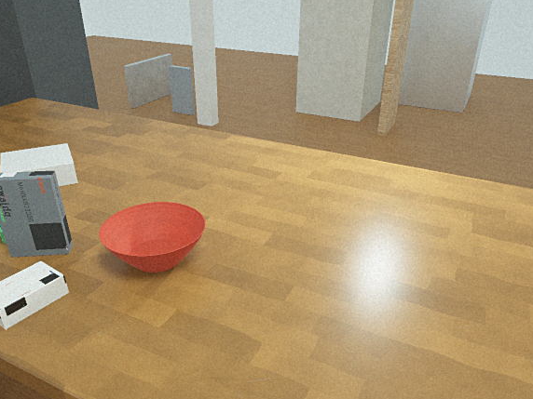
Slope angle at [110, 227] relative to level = 61 deg
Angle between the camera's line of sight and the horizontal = 28 deg
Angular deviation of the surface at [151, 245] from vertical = 89 deg
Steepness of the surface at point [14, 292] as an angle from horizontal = 0 deg
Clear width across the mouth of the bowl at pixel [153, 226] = 14 cm
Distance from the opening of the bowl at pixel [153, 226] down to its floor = 4 cm
